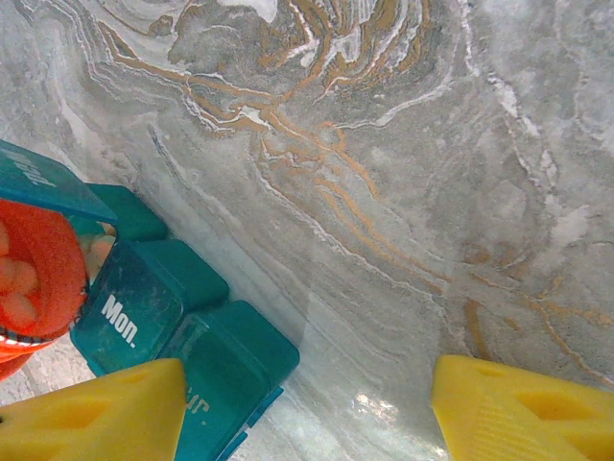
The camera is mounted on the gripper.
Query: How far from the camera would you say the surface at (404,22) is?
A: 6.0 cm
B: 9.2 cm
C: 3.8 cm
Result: B
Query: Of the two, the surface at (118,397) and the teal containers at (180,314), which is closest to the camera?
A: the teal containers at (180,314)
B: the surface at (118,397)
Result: B
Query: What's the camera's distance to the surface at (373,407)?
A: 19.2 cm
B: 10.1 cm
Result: B
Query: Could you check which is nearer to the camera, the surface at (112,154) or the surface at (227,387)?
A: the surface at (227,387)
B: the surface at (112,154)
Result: A
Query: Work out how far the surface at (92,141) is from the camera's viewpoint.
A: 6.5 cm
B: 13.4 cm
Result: B
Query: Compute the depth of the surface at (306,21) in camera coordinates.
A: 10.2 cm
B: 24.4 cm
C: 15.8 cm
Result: A
